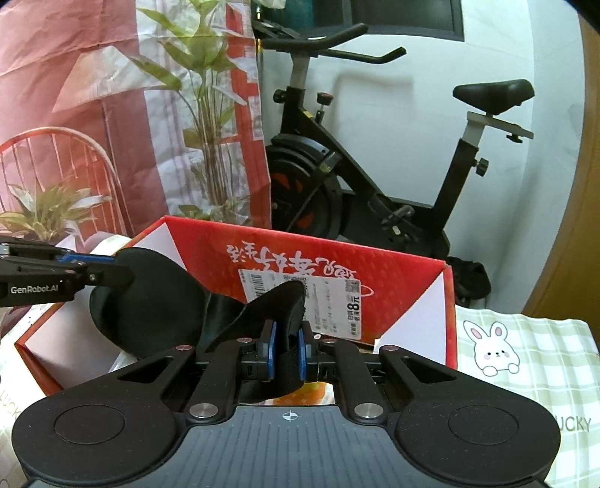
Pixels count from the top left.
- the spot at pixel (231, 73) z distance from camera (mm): 665
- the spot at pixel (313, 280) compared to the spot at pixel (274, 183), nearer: spot at pixel (313, 280)
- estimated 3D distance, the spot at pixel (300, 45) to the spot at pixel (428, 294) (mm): 646
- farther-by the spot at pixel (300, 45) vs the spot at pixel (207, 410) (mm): 477
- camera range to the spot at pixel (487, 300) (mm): 914
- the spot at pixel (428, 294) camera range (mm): 209
